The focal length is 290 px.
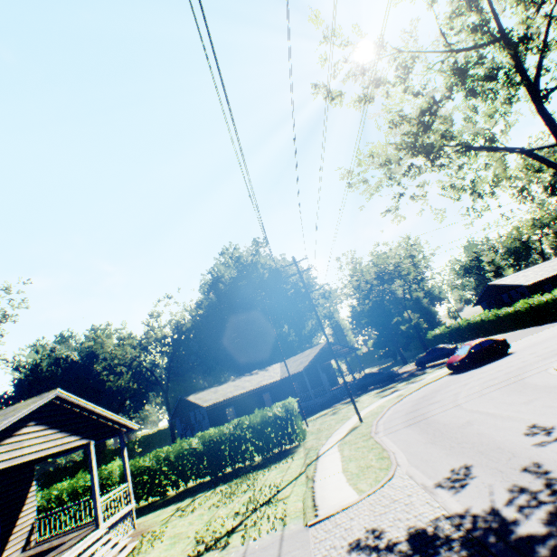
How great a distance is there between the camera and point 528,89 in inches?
520

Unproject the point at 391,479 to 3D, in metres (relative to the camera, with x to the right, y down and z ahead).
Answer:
(3.56, 6.36, 9.26)

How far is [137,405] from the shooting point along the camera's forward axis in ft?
217

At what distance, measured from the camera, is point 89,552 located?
10550 millimetres

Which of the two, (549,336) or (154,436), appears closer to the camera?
(549,336)

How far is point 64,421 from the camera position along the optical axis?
1221 cm

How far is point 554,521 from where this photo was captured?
5353 millimetres

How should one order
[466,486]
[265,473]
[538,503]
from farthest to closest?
[265,473], [466,486], [538,503]

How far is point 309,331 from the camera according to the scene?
2251 inches

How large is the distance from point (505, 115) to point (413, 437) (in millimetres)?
18270

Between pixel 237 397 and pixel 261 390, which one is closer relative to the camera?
pixel 237 397

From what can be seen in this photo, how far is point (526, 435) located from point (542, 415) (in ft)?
5.38

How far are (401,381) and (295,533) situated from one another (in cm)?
2498

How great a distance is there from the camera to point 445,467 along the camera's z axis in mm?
8758

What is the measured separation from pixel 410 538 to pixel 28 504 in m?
18.5

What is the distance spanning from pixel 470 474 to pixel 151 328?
44449 millimetres

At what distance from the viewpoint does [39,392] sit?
49.8 metres

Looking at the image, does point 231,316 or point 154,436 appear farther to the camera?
point 154,436

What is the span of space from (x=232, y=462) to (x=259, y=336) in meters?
29.5

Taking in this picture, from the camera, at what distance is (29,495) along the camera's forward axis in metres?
14.7

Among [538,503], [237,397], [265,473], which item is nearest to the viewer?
[538,503]

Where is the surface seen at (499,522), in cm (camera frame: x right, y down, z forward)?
(433, 479, 581)

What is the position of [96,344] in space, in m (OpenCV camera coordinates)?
(-26.43, 9.55, 41.54)
